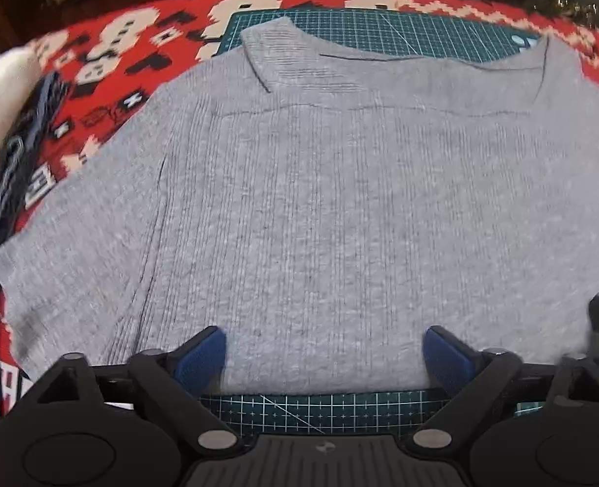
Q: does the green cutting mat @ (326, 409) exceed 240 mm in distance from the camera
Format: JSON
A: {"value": false}
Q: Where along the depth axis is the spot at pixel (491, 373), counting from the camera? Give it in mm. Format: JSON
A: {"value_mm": 80}
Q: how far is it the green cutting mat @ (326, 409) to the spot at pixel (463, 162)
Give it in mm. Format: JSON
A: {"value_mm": 149}
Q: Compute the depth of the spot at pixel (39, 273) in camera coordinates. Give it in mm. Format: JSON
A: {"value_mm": 179}
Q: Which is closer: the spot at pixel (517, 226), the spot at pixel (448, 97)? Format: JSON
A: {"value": "spot at pixel (517, 226)"}
